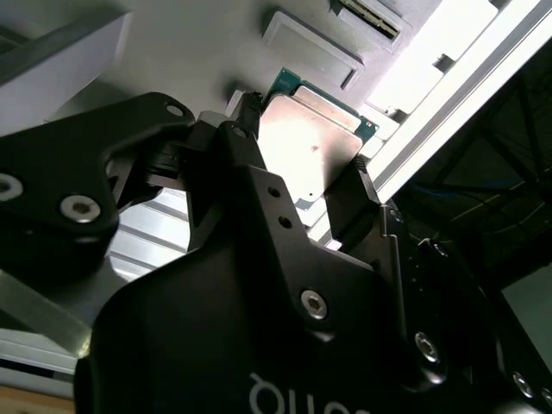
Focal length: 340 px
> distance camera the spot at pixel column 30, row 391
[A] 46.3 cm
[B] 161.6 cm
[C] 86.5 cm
C
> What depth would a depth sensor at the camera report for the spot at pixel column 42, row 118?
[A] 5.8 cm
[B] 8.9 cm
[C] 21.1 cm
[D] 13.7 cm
D
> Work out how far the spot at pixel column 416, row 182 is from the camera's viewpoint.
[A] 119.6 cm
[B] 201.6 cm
A
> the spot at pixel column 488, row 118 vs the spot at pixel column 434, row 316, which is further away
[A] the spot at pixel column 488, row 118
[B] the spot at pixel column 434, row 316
A
